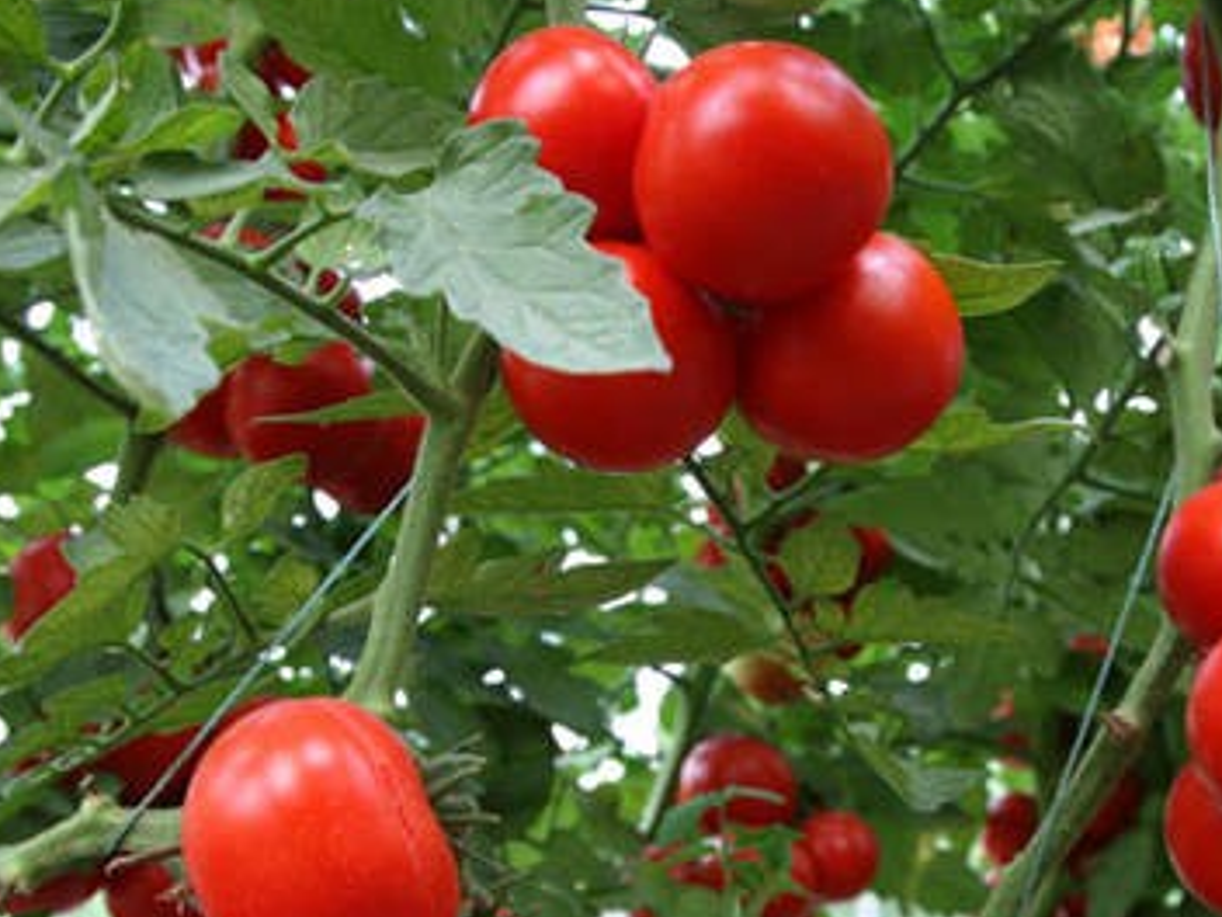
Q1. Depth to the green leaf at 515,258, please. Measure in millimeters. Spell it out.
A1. seven hundred eighty-five millimetres

